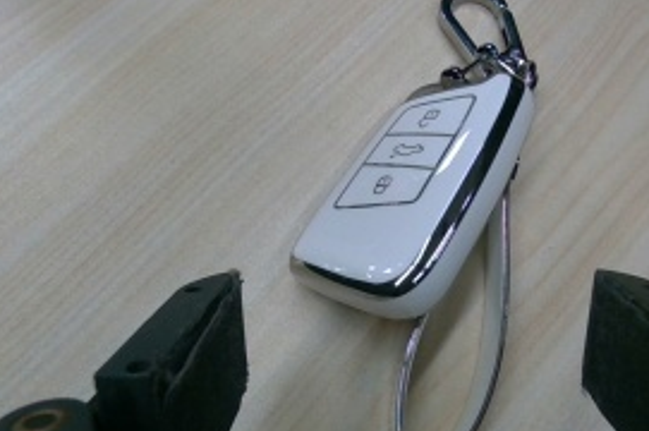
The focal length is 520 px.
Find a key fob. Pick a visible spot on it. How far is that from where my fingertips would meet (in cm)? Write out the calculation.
Where the fingertips would meet: pixel (420, 300), depth ≈ 11.4 cm
Key fob: pixel (391, 233), depth ≈ 11.5 cm
Ahead = object depth - fingertip depth = 11.5 - 11.4 = 0.1 cm
Right of the fingertips ≈ -0.6 cm
Down from the fingertips ≈ -1.5 cm
Total distance = √(ahead² + right² + down²) = √(0.1² + (-0.6)² + (-1.5)²) = 1.6 cm
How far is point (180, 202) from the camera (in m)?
0.141
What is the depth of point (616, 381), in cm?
8.7
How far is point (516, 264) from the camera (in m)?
0.139
